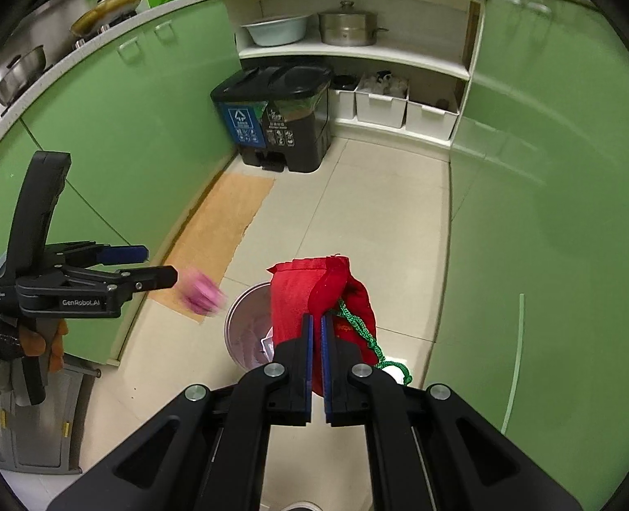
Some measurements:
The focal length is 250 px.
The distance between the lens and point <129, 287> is 5.4 inches.
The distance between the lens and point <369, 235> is 31.5 inches.
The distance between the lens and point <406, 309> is 26.5 inches.
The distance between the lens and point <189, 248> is 33.5 inches.
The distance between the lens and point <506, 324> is 10.4 inches.
